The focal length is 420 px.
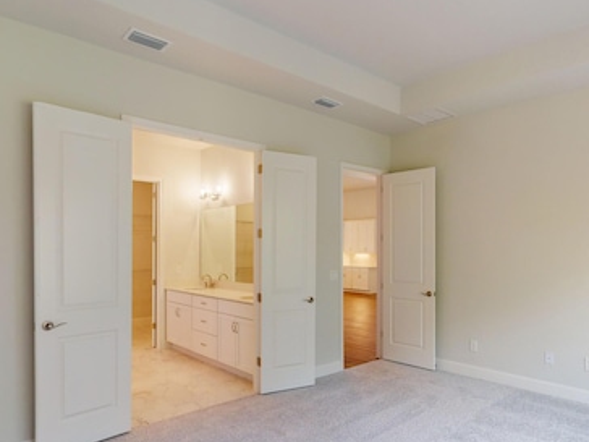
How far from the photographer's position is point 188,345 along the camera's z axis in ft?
18.0

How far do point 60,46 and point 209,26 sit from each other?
1057mm

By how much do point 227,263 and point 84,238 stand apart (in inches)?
111

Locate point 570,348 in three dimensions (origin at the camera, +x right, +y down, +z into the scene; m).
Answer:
(2.65, 1.23, 3.68)

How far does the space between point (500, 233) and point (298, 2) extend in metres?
3.02

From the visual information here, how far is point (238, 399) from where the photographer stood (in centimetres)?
392

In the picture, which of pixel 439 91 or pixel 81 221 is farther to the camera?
pixel 439 91

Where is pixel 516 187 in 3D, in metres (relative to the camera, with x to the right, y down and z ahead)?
(2.35, -0.35, 4.21)

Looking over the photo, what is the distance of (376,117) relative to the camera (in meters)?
4.79

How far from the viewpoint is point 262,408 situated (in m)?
3.66

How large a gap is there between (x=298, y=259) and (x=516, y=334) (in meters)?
2.41

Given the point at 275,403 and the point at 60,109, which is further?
the point at 275,403

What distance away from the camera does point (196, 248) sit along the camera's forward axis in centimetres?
636

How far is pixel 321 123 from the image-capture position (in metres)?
4.82

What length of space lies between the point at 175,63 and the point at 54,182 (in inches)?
54.0

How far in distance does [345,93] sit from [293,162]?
33.7 inches

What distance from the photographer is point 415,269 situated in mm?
4978

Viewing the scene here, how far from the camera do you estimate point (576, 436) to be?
9.52ft

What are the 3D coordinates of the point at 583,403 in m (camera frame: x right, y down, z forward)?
(2.70, 1.70, 3.53)

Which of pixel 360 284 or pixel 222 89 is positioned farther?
pixel 360 284

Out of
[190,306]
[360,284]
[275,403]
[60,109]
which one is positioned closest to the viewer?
[60,109]

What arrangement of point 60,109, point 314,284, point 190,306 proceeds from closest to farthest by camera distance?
point 60,109 < point 314,284 < point 190,306

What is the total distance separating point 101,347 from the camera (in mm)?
3155
